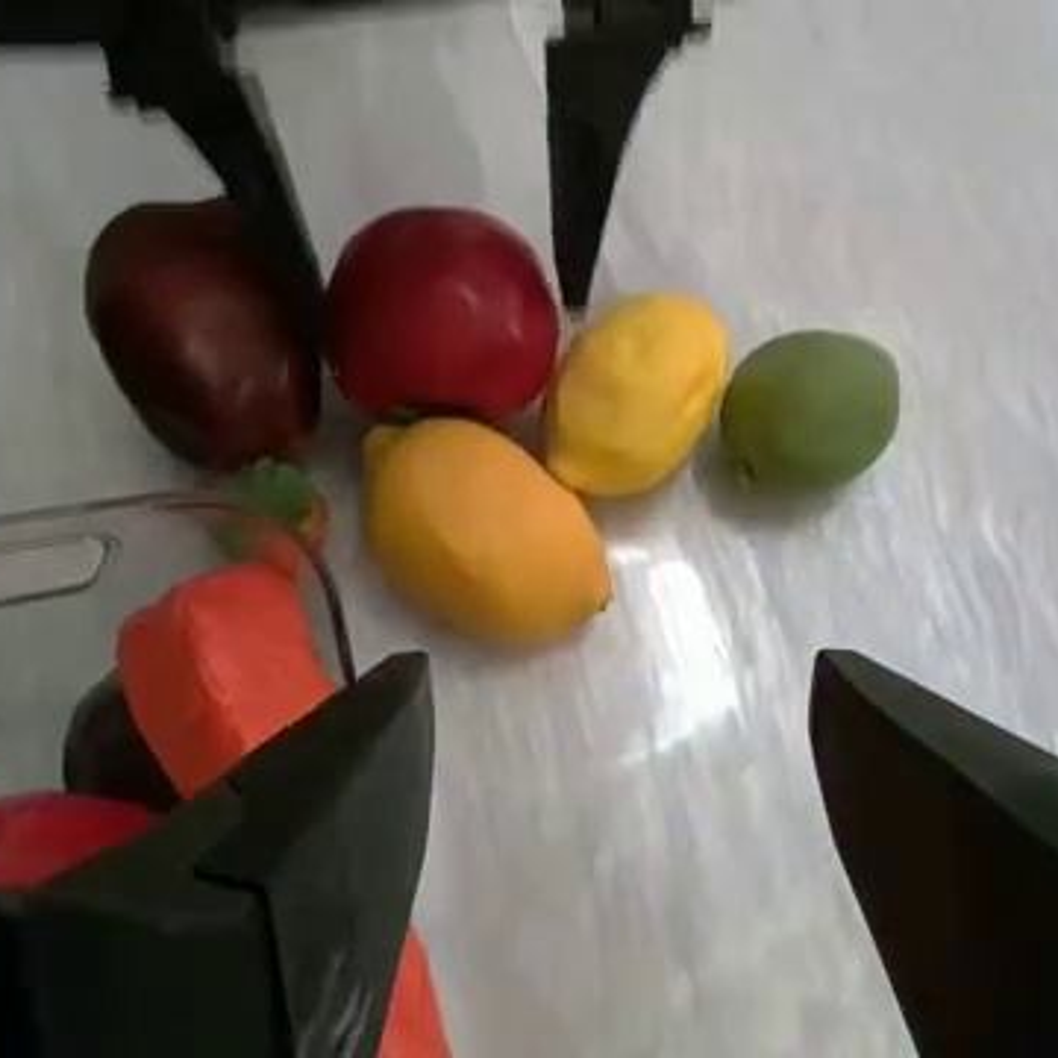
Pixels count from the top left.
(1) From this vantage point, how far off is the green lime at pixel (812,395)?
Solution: Close to 28.3 centimeters.
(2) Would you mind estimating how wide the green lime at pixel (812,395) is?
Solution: My estimate is 5.2 centimeters.
